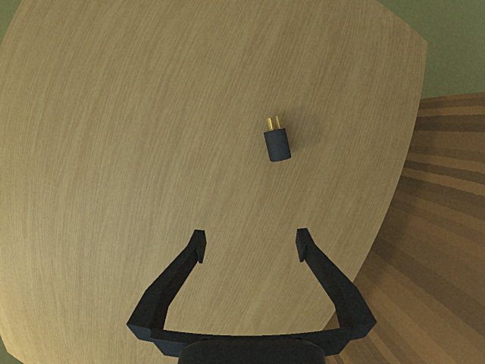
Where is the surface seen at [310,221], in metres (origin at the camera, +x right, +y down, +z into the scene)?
(0.113, 0.066, 0.374)

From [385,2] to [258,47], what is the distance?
55.23 inches

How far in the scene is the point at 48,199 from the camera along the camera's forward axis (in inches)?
12.39

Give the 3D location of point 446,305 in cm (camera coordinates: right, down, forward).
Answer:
(47.2, 28.5, 33.7)

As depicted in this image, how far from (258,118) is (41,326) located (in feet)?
2.337

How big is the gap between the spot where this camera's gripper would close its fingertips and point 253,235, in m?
0.217

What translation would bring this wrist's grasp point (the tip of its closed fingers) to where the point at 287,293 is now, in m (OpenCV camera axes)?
(0.078, 0.170, 0.241)

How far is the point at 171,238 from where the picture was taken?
0.352m

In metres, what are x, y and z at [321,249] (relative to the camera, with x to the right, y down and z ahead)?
(0.141, 0.119, 0.387)

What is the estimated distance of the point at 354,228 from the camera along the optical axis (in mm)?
388

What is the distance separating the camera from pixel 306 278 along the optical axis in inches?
15.54

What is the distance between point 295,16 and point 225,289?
481 millimetres

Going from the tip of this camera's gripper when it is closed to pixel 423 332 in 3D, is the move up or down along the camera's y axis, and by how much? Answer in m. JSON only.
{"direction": "down", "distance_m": 0.329}

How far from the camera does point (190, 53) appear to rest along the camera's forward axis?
0.306 m

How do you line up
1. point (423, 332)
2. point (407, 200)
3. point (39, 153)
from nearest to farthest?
point (39, 153)
point (423, 332)
point (407, 200)

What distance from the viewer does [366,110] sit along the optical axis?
0.352 m

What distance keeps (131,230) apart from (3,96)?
0.395m

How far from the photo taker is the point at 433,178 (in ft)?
1.665

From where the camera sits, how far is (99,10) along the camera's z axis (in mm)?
269

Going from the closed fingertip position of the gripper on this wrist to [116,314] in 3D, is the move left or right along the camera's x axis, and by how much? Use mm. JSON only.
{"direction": "left", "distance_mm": 256}

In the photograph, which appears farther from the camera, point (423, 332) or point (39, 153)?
point (423, 332)

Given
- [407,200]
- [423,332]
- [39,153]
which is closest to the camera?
[39,153]

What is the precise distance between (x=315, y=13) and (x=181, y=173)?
0.350 m

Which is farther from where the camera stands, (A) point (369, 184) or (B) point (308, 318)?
(B) point (308, 318)

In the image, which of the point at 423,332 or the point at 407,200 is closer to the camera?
the point at 423,332

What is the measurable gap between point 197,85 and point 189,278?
12.20 inches

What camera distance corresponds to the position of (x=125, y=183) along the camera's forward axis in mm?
329
